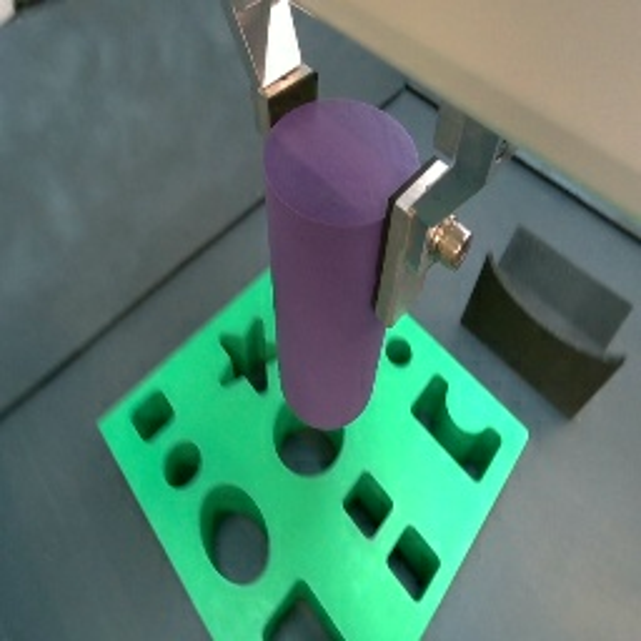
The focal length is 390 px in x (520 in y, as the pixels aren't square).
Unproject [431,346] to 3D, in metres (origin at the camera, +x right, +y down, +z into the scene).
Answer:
(0.098, 0.015, 0.324)

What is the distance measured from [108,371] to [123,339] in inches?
1.14

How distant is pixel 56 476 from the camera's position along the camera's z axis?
316mm

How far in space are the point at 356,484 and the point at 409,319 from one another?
0.12 metres

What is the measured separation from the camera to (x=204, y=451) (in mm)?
277

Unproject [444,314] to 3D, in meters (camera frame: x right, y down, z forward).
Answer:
(0.135, -0.007, 0.403)

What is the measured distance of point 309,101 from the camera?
13.9 cm

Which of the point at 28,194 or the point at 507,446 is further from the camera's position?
the point at 28,194

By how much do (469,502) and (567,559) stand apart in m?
0.10

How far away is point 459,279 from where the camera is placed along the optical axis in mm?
427

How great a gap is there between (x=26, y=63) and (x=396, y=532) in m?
0.41

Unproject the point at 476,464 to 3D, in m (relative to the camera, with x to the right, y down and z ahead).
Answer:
(0.135, 0.087, 0.321)

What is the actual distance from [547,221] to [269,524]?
1.402 feet

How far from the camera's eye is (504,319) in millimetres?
356

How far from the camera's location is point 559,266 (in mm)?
399

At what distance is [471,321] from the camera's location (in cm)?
38.6

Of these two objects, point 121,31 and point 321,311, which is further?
point 121,31

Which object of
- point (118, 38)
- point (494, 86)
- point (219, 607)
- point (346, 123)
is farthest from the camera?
point (118, 38)

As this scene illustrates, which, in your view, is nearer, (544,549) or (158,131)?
(544,549)

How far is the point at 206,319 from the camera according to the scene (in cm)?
39.2

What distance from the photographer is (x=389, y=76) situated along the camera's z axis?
58.7cm

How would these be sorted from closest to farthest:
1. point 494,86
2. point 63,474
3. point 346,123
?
point 494,86, point 346,123, point 63,474

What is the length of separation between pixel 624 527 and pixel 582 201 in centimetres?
31.4
